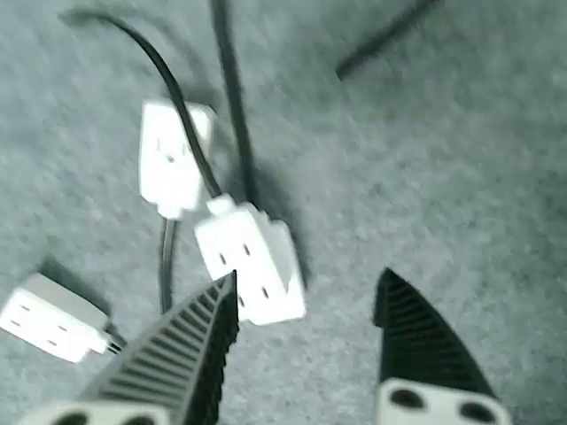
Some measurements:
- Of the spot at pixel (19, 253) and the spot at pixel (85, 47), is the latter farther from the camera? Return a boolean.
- false
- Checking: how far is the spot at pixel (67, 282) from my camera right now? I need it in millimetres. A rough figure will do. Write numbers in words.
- two hundred thirty-three millimetres
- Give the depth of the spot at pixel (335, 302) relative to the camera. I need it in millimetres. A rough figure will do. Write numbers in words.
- two hundred twenty-five millimetres
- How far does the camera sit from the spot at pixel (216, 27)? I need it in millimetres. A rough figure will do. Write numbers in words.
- one hundred ninety millimetres
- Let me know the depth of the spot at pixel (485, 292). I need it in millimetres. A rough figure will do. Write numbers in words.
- two hundred seventeen millimetres
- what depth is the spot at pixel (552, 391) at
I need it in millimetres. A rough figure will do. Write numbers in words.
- two hundred thirty-two millimetres
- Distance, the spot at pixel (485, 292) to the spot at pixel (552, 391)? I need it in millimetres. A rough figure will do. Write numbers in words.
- seventy-nine millimetres
